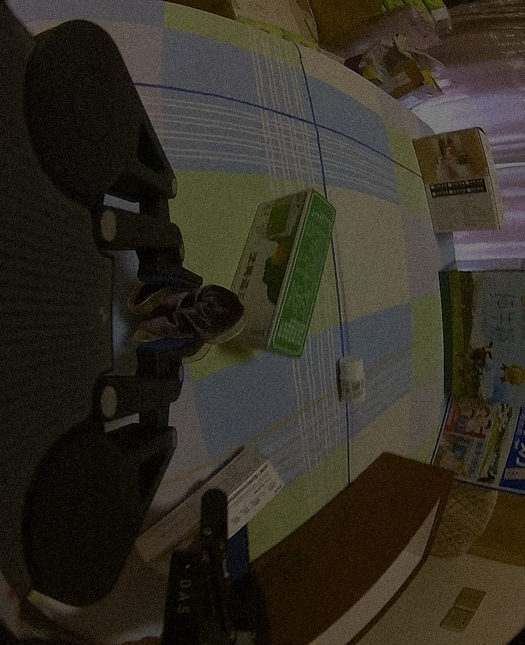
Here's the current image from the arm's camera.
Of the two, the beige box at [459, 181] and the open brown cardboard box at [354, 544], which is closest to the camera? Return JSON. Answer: {"value": "open brown cardboard box"}
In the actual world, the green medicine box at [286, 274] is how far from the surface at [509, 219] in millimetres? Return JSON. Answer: {"value_mm": 1437}
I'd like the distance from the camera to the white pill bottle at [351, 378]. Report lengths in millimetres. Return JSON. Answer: {"value_mm": 298}
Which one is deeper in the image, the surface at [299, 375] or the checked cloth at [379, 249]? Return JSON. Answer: {"value": "checked cloth at [379, 249]"}
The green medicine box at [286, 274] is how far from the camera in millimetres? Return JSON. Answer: {"value_mm": 182}
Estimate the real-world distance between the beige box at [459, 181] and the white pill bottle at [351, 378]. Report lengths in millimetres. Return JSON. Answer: {"value_mm": 395}
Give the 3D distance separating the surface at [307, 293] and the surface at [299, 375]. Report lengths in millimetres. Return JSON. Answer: {"value_mm": 107}
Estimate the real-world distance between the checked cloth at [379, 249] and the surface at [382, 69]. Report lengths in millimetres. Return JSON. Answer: {"value_mm": 858}
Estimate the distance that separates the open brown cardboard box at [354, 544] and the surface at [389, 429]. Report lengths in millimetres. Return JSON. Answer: {"value_mm": 198}
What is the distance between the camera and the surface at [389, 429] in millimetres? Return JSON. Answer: {"value_mm": 403}
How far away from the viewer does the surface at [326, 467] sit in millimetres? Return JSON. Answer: {"value_mm": 310}
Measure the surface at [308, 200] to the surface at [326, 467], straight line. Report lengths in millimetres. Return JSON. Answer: {"value_mm": 281}
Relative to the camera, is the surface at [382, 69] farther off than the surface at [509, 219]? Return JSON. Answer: {"value": false}
